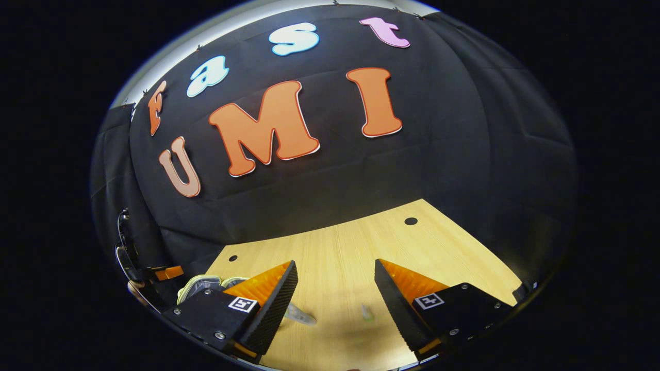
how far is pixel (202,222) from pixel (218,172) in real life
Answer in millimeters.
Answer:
351 millimetres.
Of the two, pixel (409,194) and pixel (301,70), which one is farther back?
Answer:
Pixel (409,194).
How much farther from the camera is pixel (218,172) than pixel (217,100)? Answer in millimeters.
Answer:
140 millimetres.
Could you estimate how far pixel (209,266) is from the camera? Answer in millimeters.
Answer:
737 millimetres.
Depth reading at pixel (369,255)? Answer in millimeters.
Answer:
494 millimetres.
